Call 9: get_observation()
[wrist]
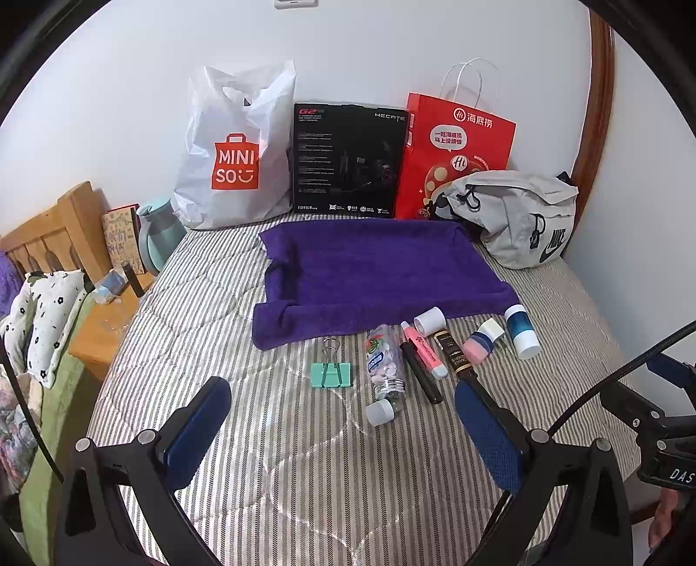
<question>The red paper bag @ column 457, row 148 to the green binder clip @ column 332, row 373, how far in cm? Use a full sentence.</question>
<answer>A string stretched from the red paper bag @ column 457, row 148 to the green binder clip @ column 332, row 373 would measure 44.9 centimeters.</answer>
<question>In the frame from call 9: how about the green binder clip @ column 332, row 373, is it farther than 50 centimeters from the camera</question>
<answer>No.</answer>
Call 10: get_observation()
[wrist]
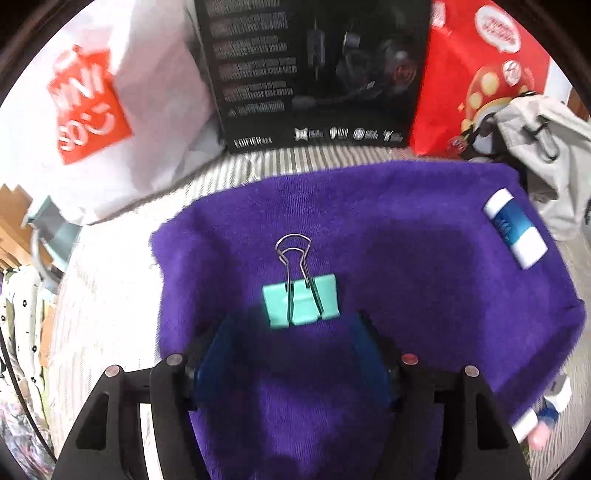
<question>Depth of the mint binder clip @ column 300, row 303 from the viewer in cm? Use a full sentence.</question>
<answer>From the viewpoint of this photo, the mint binder clip @ column 300, row 303 is 12.7 centimeters away.</answer>
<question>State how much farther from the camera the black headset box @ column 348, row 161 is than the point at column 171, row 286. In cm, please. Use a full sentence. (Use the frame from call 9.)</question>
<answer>Seen from the camera, the black headset box @ column 348, row 161 lies further off than the point at column 171, row 286 by about 8.8 centimeters.</answer>
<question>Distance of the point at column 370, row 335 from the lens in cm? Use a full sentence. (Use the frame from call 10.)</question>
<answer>The distance between the lens and the point at column 370, row 335 is 9.0 centimeters.</answer>
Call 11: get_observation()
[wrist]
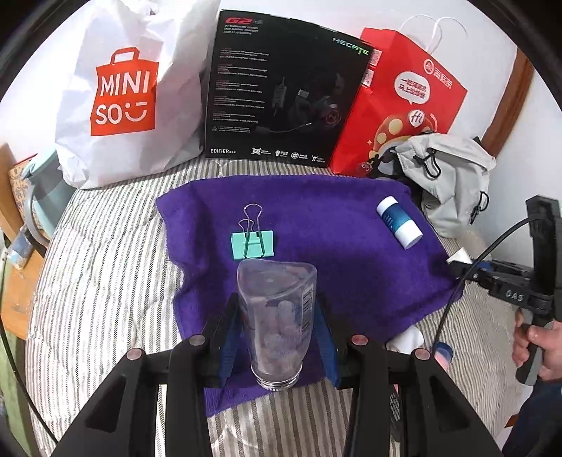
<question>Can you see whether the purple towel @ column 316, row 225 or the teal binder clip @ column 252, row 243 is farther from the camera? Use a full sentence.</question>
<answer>Seen from the camera, of the purple towel @ column 316, row 225 and the teal binder clip @ column 252, row 243 the further one is the purple towel.</answer>
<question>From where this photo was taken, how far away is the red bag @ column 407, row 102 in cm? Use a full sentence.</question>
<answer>The red bag @ column 407, row 102 is at a depth of 23.4 centimeters.</answer>
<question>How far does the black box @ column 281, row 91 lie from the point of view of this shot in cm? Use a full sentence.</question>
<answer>The distance between the lens and the black box @ column 281, row 91 is 23.8 centimeters.</answer>
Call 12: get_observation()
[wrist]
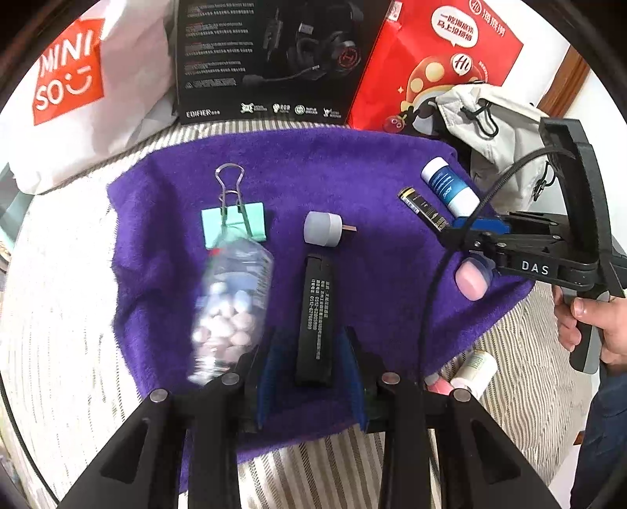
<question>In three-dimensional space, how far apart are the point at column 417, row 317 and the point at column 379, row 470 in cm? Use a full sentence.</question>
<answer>distance from the point at column 417, row 317 to the point at column 379, row 470 is roughly 11.3 centimeters</answer>
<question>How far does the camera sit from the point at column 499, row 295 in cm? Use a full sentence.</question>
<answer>The distance between the camera and the point at column 499, row 295 comes out to 17.2 centimeters.</answer>
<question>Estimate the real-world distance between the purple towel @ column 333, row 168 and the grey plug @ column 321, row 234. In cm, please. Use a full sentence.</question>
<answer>The Euclidean distance from the purple towel @ column 333, row 168 to the grey plug @ column 321, row 234 measures 9.4 centimeters.</answer>
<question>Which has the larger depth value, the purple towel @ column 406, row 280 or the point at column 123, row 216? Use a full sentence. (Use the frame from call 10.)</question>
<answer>From the camera's viewpoint, the farther of the purple towel @ column 406, row 280 and the point at column 123, row 216 is the point at column 123, row 216.</answer>
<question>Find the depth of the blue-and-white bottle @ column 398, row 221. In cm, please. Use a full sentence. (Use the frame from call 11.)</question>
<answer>From the lens, the blue-and-white bottle @ column 398, row 221 is about 26.5 centimeters away.</answer>
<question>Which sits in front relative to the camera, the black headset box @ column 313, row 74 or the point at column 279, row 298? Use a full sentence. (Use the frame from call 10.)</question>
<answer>Depth-wise, of the black headset box @ column 313, row 74 and the point at column 279, row 298, the nearer is the point at column 279, row 298.</answer>
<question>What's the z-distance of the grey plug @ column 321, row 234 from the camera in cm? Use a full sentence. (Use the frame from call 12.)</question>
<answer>The grey plug @ column 321, row 234 has a depth from the camera of 15.5 centimeters.</answer>
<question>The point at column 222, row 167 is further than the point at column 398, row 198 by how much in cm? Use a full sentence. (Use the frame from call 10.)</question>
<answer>The point at column 222, row 167 is farther from the camera than the point at column 398, row 198 by 5.6 centimeters.</answer>
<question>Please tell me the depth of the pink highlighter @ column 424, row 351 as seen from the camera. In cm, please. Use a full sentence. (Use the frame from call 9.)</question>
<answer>The pink highlighter @ column 424, row 351 is at a depth of 29.8 centimeters.</answer>
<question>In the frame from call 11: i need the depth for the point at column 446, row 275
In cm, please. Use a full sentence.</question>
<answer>The depth of the point at column 446, row 275 is 24.4 centimeters.</answer>
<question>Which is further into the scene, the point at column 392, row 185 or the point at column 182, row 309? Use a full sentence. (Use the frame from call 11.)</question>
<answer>Between the point at column 392, row 185 and the point at column 182, row 309, the object deeper in the scene is the point at column 392, row 185.</answer>
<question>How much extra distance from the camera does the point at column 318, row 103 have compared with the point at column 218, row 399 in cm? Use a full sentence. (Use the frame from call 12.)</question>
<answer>Along the optical axis, the point at column 318, row 103 lies beyond the point at column 218, row 399 by 17.3 centimeters.</answer>
